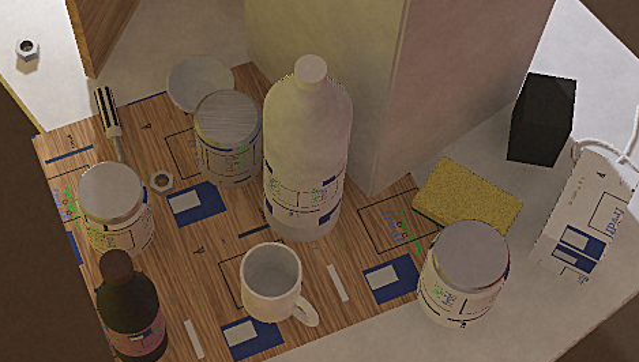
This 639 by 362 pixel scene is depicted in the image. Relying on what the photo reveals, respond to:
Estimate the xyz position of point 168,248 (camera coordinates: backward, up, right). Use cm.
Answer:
(-132.3, -7.7, -17.2)

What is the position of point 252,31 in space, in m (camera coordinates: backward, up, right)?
(-1.372, 0.174, -0.078)

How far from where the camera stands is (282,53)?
132.7 cm

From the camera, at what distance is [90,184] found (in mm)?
1232

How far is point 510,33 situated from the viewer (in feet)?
4.016

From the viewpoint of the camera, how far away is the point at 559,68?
144.8cm

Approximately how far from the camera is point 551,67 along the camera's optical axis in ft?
4.753

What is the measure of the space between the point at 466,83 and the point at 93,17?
0.428 meters

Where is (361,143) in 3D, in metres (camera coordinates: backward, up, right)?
(-1.276, 0.041, 0.046)

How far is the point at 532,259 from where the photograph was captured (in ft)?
4.368

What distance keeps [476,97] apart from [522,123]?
0.060 m

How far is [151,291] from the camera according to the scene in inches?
44.99

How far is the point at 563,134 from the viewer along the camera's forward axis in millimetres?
1311

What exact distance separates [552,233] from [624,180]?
0.356 ft

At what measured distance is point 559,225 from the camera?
1271 millimetres
